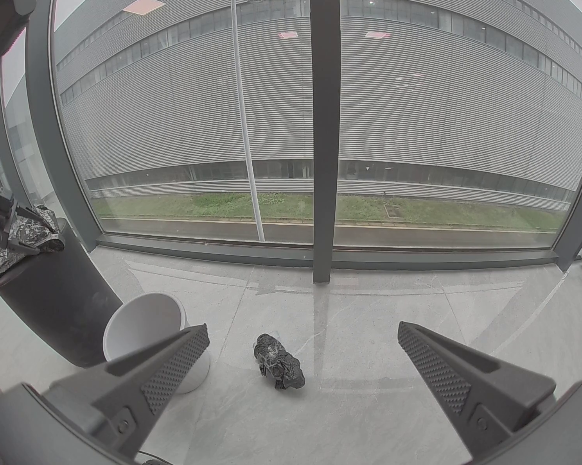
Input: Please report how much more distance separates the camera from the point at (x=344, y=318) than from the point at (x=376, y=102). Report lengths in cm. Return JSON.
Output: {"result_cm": 12.0}
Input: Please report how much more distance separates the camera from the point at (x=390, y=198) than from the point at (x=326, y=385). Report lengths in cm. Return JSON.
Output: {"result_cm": 22.7}
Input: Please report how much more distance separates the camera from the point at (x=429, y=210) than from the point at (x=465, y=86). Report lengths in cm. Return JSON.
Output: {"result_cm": 27.9}
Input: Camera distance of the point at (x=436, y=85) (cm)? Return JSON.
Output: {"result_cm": 44.8}
